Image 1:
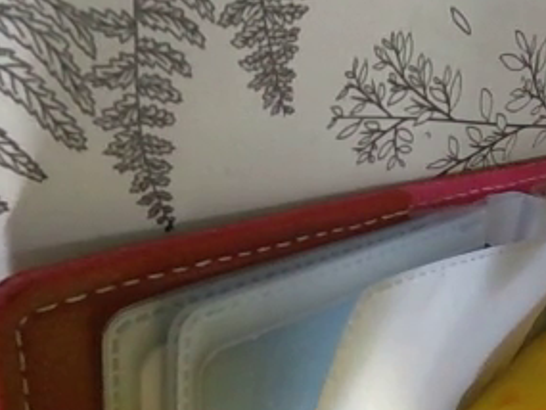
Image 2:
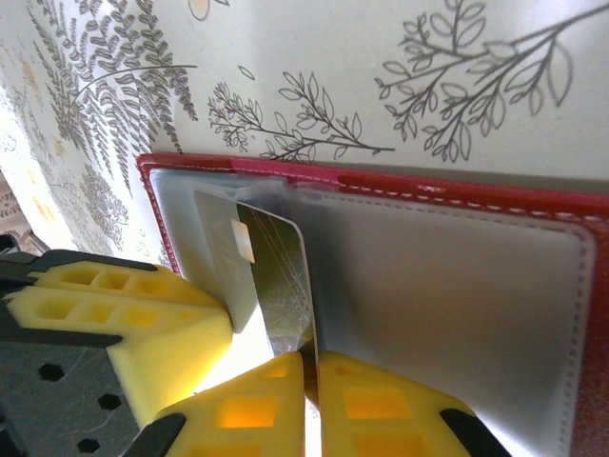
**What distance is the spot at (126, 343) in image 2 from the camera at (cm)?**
It's about 10.1 centimeters away.

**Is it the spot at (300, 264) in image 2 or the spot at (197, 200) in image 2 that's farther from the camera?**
The spot at (197, 200) in image 2 is deeper.

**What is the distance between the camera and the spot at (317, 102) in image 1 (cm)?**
Roughly 9.2 centimeters.

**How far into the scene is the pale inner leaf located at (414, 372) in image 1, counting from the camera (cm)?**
11.1 centimeters, roughly.

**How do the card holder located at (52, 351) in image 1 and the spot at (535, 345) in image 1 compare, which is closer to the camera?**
The closer one is the card holder located at (52, 351) in image 1.

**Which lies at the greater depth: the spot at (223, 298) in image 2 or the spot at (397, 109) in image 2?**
The spot at (223, 298) in image 2.

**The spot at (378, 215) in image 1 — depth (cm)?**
It's about 10.2 centimeters away.

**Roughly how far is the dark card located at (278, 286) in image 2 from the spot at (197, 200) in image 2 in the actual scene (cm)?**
I get 4.0 centimeters.

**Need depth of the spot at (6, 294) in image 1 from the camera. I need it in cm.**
It's roughly 7.4 centimeters from the lens.

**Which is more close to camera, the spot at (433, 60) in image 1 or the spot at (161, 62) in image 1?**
Going with the spot at (161, 62) in image 1.

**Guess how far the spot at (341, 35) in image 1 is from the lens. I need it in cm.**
Roughly 9.1 centimeters.

